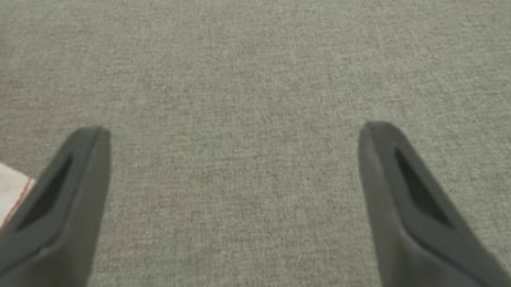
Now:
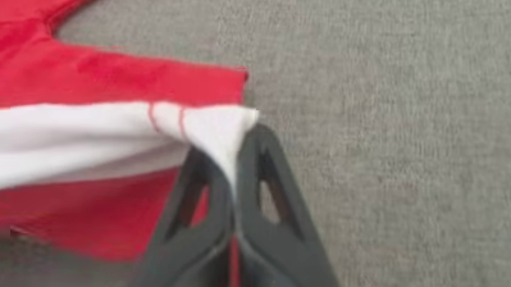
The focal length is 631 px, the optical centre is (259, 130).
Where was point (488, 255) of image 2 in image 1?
out of view
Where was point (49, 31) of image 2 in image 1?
out of view
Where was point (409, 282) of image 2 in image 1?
out of view
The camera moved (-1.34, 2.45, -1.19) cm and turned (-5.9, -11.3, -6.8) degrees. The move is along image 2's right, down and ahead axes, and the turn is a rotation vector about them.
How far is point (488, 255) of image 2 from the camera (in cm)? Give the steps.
Same point in image 1: out of view, so can't triangulate
Depth by eye ≈ 16.3 cm
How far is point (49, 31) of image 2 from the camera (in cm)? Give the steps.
Same point in image 1: out of view, so can't triangulate
Depth by eye ≈ 25.5 cm
